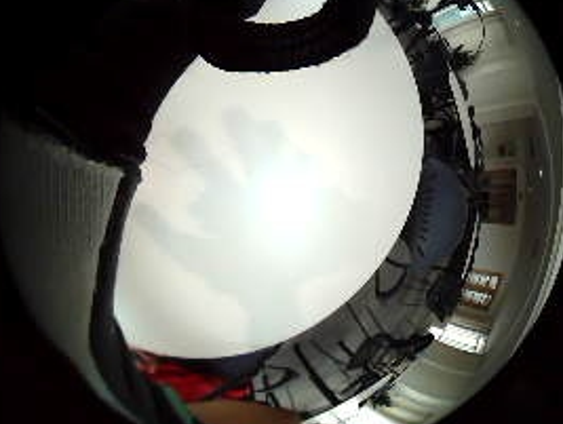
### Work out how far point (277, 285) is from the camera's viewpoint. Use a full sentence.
The estimated depth of point (277, 285) from the camera is 0.194 metres.

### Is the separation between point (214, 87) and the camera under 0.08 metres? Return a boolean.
false

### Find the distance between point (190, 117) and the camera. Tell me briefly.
The camera sees point (190, 117) at a depth of 0.131 metres.

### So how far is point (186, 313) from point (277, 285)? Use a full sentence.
The direct distance between point (186, 313) and point (277, 285) works out to 0.120 metres.

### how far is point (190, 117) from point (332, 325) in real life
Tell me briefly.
The Euclidean distance from point (332, 325) to point (190, 117) measures 2.150 metres.

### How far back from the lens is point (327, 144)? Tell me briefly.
Point (327, 144) has a depth from the camera of 0.198 metres.

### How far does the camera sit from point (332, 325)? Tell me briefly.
The depth at point (332, 325) is 1.584 metres.

